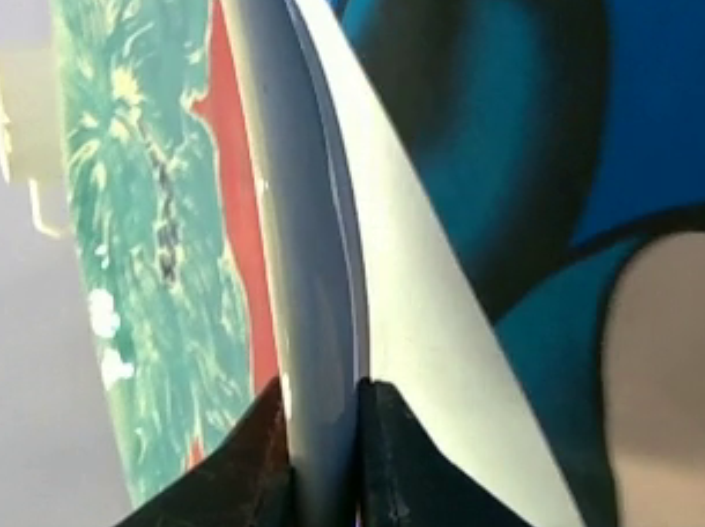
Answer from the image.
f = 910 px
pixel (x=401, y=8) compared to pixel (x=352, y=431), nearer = pixel (x=352, y=431)
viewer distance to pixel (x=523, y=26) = 25 centimetres
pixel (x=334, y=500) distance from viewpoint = 11 centimetres
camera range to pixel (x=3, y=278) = 77 centimetres
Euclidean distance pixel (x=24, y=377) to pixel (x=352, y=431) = 72 centimetres
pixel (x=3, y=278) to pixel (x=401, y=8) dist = 57 centimetres
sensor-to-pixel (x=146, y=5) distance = 21 centimetres
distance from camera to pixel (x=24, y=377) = 77 centimetres
